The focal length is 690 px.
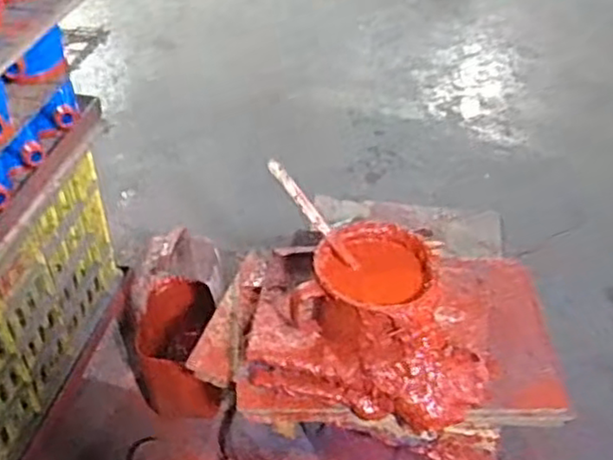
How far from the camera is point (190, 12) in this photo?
8.621ft

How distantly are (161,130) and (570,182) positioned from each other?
105.1 centimetres

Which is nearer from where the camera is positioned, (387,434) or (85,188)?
(387,434)

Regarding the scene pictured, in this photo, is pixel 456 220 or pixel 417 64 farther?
pixel 417 64

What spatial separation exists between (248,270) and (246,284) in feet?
0.096

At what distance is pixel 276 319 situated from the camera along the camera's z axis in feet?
3.004

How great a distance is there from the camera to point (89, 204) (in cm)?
108.7

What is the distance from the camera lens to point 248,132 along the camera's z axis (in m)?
1.801

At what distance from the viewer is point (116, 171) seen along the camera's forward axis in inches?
71.81

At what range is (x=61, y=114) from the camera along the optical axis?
90.0 centimetres

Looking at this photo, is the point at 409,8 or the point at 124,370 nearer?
the point at 124,370

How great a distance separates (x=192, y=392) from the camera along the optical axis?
112.3cm

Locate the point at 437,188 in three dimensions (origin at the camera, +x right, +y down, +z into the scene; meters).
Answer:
(0.329, -0.098, 1.854)

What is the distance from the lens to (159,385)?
3.735 feet

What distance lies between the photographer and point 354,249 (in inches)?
37.35

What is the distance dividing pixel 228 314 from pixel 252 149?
0.848 m

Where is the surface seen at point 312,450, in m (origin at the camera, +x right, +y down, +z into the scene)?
(0.011, 0.348, 1.063)

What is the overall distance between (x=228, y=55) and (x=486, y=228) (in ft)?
3.858

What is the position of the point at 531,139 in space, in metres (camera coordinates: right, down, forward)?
(0.563, -0.220, 1.890)

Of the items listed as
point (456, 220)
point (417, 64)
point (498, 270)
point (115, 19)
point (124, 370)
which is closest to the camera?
point (498, 270)

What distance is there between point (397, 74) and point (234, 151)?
665 millimetres

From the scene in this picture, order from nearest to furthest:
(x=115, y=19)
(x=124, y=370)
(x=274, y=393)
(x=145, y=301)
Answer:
(x=274, y=393) → (x=145, y=301) → (x=124, y=370) → (x=115, y=19)

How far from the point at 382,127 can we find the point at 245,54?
70.0cm
